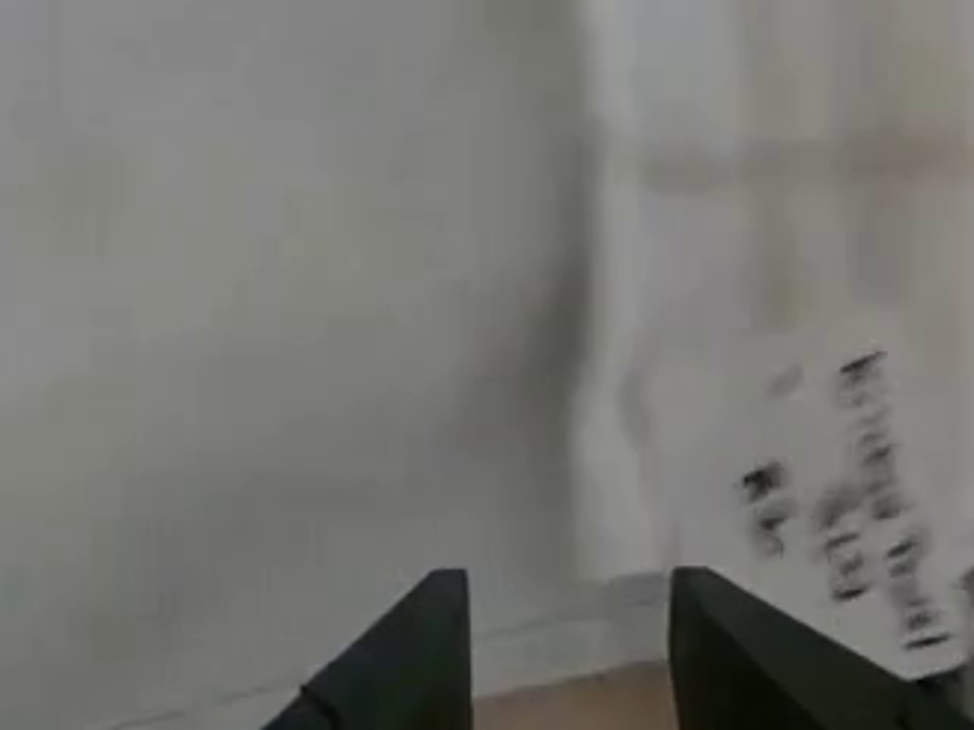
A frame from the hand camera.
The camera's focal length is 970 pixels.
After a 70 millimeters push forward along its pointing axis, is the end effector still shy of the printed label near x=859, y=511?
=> nope
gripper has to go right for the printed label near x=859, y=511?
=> yep
